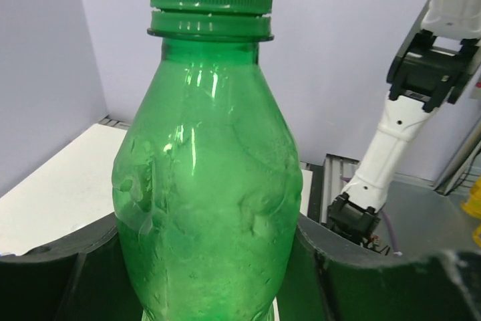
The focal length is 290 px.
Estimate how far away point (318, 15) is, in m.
0.639
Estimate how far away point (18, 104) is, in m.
0.677
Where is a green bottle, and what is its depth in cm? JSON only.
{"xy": [207, 173], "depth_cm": 7.2}
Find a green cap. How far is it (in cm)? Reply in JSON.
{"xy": [227, 20], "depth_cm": 6.6}
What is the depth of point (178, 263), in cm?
7.9
